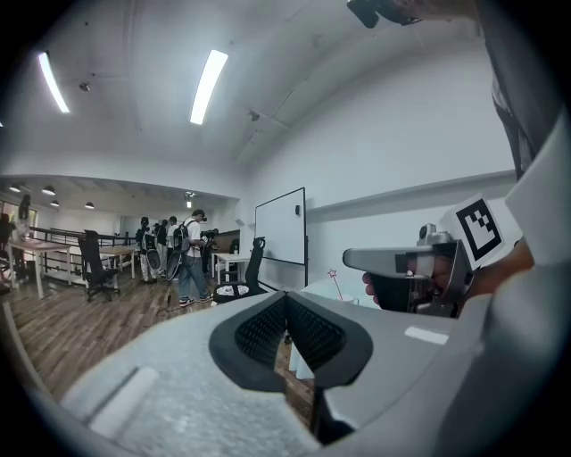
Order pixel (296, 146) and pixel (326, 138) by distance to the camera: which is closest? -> Pixel (326, 138).
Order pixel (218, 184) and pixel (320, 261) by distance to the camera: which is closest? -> Pixel (320, 261).
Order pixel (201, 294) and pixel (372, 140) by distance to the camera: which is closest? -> Pixel (372, 140).
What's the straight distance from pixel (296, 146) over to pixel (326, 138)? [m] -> 0.60 metres.
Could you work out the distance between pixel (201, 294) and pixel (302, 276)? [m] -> 1.87 metres.
